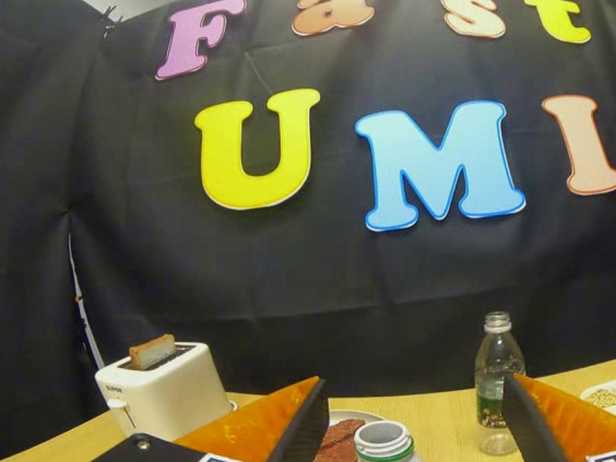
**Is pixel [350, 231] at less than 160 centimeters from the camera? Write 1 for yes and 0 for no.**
1

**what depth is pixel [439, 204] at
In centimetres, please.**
71.2 centimeters.

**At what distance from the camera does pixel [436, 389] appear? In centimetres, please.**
67.2 centimeters.

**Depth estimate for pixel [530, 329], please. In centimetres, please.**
63.7 centimeters.

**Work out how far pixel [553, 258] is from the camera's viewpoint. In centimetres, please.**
63.2 centimeters.

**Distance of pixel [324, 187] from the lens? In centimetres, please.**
77.7 centimeters.

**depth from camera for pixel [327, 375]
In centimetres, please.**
72.8 centimeters.

